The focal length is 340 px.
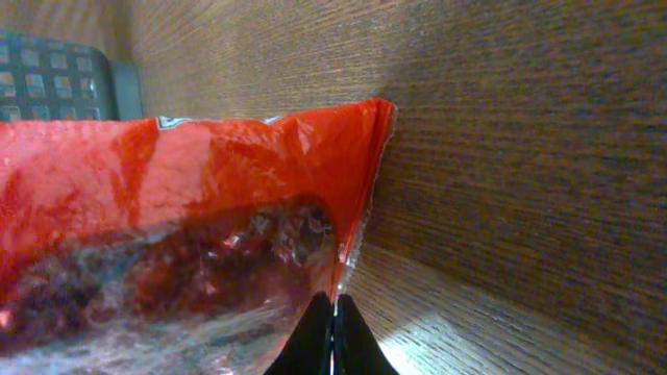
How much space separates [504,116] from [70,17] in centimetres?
88.8

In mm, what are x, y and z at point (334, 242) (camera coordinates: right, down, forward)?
(1, 15, 92)

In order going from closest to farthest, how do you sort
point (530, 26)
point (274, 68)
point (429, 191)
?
1. point (530, 26)
2. point (429, 191)
3. point (274, 68)

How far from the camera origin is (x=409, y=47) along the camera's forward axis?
85mm

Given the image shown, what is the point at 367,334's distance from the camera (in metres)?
0.07

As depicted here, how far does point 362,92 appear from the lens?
101mm

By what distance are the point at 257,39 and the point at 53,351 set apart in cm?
13.1

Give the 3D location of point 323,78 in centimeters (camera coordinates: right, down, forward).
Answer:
(-0.2, -3.7, 11.5)

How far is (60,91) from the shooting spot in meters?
0.37

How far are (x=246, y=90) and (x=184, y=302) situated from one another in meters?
0.12

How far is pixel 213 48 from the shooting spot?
195mm

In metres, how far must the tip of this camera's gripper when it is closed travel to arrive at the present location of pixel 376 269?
0.02

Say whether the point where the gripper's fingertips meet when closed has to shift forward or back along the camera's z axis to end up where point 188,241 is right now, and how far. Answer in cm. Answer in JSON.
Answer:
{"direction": "back", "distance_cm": 2.4}

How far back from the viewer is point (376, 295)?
10.9 centimetres

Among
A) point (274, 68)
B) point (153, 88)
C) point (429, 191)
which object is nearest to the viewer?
point (429, 191)

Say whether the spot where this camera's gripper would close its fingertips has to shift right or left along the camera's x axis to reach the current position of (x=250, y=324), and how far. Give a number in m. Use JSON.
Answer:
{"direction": "left", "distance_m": 0.020}

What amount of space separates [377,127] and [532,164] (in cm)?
3.9

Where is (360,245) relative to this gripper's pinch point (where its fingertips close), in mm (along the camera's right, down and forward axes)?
(10, -16, 16)

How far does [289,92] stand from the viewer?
135mm

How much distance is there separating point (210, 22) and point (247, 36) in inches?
2.15

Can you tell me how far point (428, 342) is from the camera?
0.309 feet

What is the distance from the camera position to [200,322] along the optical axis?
0.08m

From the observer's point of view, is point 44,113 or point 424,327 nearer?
point 424,327

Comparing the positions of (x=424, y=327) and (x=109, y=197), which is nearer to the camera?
(x=109, y=197)

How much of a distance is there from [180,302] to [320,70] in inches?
3.28

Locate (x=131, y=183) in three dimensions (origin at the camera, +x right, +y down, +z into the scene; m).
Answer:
(-0.041, -0.001, 0.069)

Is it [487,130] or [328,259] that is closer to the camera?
[487,130]
